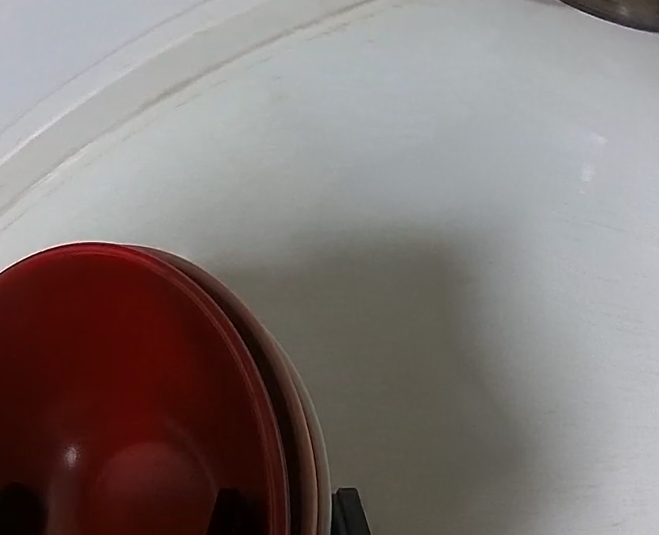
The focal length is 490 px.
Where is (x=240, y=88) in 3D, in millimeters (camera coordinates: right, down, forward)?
(-71, -154, 391)

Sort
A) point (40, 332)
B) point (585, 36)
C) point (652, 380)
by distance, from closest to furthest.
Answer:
point (40, 332) < point (652, 380) < point (585, 36)

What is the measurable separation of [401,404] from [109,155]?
0.32 m

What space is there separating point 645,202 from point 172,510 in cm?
29.6

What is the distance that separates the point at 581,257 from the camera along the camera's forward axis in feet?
0.79

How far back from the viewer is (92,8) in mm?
333

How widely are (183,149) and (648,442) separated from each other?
0.35 metres

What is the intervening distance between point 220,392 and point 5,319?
0.216 ft

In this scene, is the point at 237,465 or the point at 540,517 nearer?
the point at 237,465

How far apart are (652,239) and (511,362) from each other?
4.81 inches

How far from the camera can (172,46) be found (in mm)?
384

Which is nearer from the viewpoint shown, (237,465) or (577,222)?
(237,465)

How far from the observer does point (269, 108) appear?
365 mm

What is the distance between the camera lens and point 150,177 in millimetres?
350

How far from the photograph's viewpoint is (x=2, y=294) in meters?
0.11

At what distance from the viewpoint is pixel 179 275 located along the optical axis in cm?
9.7

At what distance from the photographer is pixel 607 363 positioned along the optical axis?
20.6 cm

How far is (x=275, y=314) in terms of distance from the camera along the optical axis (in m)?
0.26

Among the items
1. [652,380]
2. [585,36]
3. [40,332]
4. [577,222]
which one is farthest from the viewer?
[585,36]

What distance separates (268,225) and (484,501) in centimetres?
19.5

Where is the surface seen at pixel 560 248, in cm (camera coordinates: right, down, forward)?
(12.5, -1.5, 24.7)

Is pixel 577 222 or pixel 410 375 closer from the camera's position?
pixel 410 375

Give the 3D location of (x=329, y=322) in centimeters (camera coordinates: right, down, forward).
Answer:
(0.0, 2.8, 24.7)
